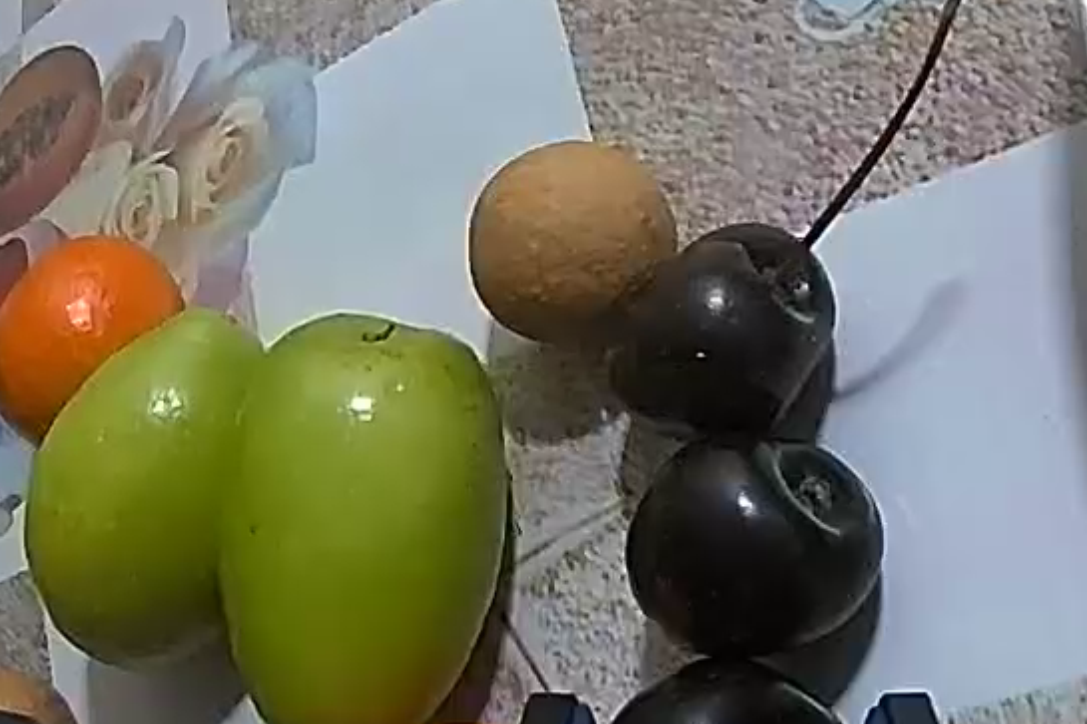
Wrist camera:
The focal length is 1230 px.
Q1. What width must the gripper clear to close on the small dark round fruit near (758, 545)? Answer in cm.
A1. 2.7cm.

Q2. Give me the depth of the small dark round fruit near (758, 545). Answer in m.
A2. 0.123m.

